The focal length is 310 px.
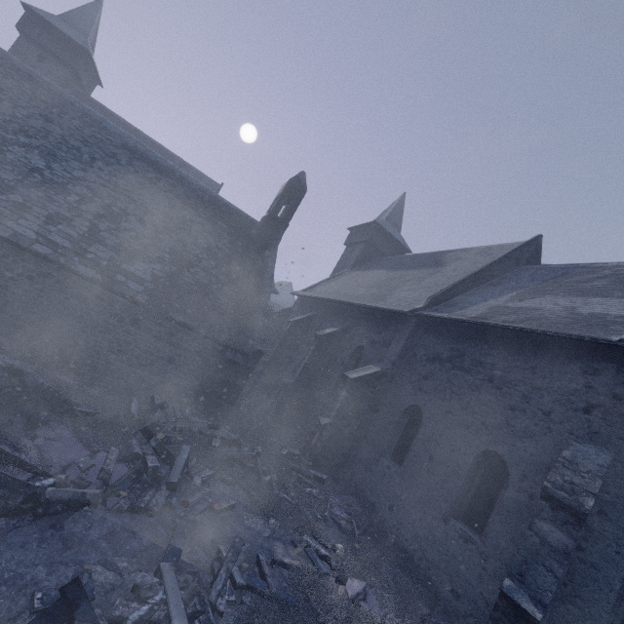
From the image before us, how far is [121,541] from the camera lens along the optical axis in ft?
16.4

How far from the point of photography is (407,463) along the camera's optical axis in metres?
9.55

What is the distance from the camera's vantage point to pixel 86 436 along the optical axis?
6.68m

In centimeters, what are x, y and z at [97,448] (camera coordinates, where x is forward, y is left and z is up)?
(668, 458, -291)

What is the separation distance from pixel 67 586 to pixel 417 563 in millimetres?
7590

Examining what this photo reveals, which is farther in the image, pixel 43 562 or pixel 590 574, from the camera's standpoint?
pixel 590 574

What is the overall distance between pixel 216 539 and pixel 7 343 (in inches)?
327

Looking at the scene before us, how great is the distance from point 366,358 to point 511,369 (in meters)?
5.76

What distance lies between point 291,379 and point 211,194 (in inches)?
421

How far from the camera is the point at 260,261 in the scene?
627 inches

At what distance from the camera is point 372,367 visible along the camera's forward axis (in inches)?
472

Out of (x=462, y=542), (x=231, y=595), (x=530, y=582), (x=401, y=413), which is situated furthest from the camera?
(x=401, y=413)

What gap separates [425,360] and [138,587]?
9.45m

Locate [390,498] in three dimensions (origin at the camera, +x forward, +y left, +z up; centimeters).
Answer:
(943, -237, -564)

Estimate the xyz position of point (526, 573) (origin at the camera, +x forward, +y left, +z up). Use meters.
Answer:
(5.41, -3.71, -4.54)

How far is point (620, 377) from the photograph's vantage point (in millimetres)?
6504

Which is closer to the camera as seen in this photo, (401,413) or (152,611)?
(152,611)

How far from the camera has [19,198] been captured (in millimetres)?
9820

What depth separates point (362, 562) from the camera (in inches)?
289

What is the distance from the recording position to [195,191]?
52.6ft

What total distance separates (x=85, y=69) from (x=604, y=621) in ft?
124

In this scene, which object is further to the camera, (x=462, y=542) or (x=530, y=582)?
(x=462, y=542)

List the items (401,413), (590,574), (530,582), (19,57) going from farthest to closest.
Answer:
(19,57), (401,413), (590,574), (530,582)
